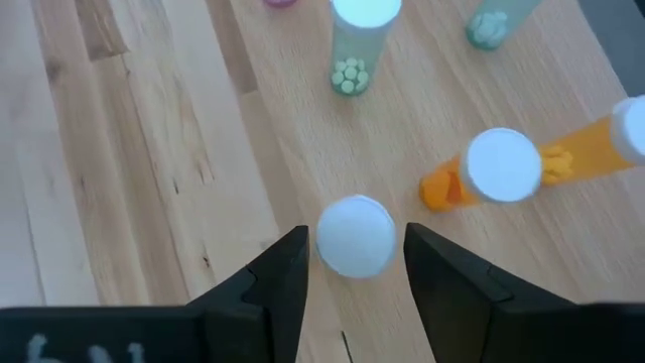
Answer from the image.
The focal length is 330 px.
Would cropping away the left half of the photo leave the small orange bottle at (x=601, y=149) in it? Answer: Yes
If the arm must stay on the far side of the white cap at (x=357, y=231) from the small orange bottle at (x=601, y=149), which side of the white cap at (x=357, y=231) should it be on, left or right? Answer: Left
